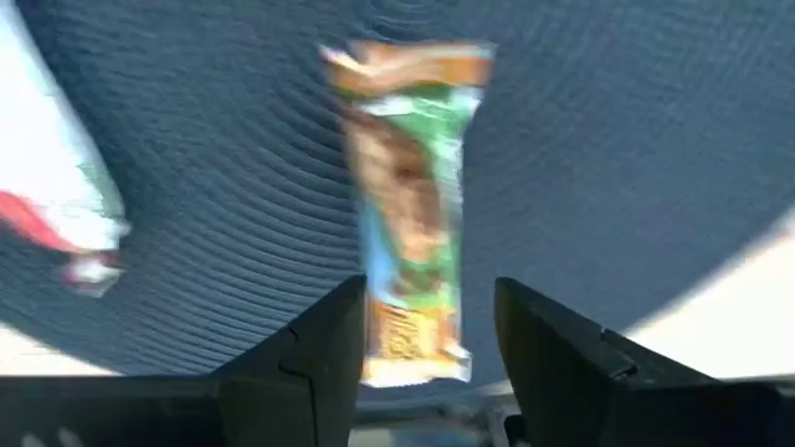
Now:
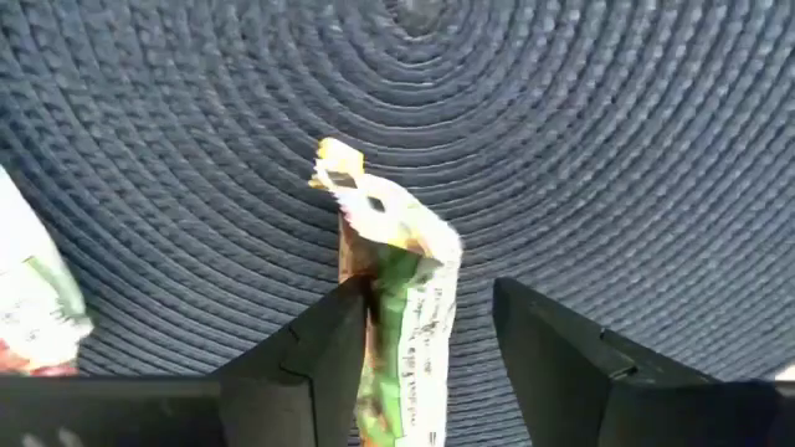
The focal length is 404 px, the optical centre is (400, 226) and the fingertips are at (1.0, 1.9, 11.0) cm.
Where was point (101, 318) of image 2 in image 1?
[140, 223]
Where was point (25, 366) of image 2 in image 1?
[71, 248]
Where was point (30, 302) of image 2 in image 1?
[78, 200]
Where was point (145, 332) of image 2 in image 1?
[178, 238]
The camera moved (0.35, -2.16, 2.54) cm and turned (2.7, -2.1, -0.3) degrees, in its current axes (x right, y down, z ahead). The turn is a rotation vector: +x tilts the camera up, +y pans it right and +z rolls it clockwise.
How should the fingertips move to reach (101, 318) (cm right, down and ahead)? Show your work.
Match in image 1: (140, 223)
Lens distortion: small
Without the rotation = (140, 223) rotated by (-2.7, 2.1, 0.3) degrees = (160, 241)
Shift in y = 241 − 318 = -77 px
Pixels from centre = 241 − 226 = 15 px
Depth = (focal length × move down − pixels from centre × move ahead) ÷ shift = (404 × (-2.16) − 15 × 2.54) ÷ (-77) = (-872.64 − 38.1) ÷ (-77) = -910.74 ÷ (-77) = 11.8 cm
Right of the camera ≈ -8.9 cm
Down from the camera ≈ 2.7 cm
Offset = (right, down, depth) − fingertips = (-8.9, 2.7, 11.8) − (1.0, 1.9, 11.0) = (-9.9, 0.8, 0.8) cm
Would the fingertips close on that exact spot? no
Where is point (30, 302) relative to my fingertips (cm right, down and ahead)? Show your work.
Match in image 1: (78, 200)
Lens distortion: small
Without the rotation = (78, 200) rotated by (-2.7, 2.1, 0.3) degrees = (102, 218)
Shift in y = 218 − 302 = -84 px
Pixels from centre = 218 − 226 = -8 px
Depth = (focal length × move down − pixels from centre × move ahead) ÷ shift = (404 × (-2.16) − (-8) × 2.54) ÷ (-84) = (-872.64 − (-20.32)) ÷ (-84) = -852.32 ÷ (-84) = 10.1 cm
Right of the camera ≈ -9.4 cm
Down from the camera ≈ 1.9 cm
Offset = (right, down, depth) − fingertips = (-9.4, 1.9, 10.1) − (1.0, 1.9, 11.0) = (-10.4, 0.0, -0.9) cm
Would the fingertips close on that exact spot? no
